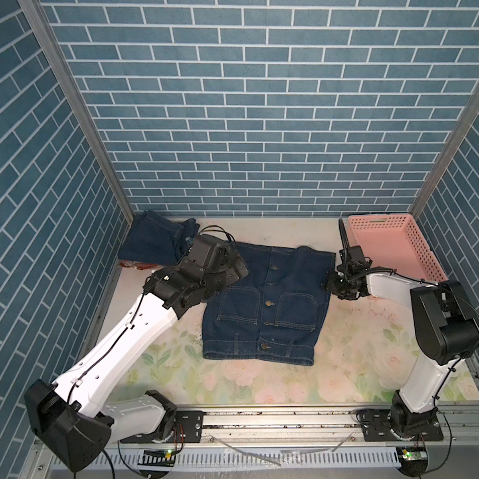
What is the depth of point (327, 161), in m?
1.069
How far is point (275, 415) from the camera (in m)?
0.785
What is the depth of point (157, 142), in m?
1.014
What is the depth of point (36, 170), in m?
0.743
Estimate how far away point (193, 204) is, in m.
1.239
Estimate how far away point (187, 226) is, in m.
1.135
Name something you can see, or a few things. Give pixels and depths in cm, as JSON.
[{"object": "blue denim skirt", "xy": [152, 238], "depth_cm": 106.0}]
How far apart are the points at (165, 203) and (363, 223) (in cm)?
81.5
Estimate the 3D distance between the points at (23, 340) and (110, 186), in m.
0.615
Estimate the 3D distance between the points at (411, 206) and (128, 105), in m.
1.135
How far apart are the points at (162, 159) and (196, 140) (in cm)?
15.8
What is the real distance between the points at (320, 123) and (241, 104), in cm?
26.4
